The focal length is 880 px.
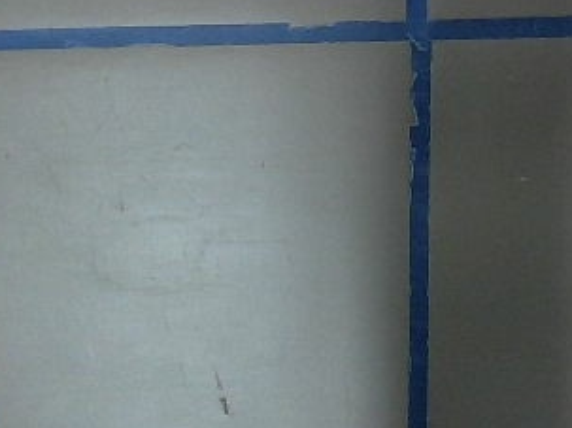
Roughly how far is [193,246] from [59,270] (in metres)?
0.072

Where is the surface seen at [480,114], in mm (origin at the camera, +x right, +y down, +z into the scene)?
(96, -49, 431)

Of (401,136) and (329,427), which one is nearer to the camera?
(401,136)

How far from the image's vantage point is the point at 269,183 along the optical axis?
0.443 meters

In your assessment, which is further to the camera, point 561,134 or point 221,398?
point 221,398

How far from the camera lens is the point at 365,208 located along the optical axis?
0.443 metres

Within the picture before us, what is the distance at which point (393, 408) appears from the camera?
1.518ft

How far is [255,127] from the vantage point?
0.437m

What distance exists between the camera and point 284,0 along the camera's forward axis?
1.393ft

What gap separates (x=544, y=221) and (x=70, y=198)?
0.789ft

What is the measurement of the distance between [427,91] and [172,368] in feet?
0.641

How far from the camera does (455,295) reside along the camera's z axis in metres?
0.449

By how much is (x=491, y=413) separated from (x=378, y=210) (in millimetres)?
125

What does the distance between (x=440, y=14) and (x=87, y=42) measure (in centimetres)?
17.4

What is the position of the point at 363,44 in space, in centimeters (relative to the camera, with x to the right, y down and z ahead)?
(3.8, -8.3, 42.7)

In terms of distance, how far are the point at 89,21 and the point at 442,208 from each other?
198 mm

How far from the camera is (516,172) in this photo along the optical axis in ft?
1.430

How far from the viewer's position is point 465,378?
1.502ft

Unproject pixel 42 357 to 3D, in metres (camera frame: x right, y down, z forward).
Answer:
(-0.130, 0.076, 0.466)

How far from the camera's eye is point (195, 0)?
1.400ft
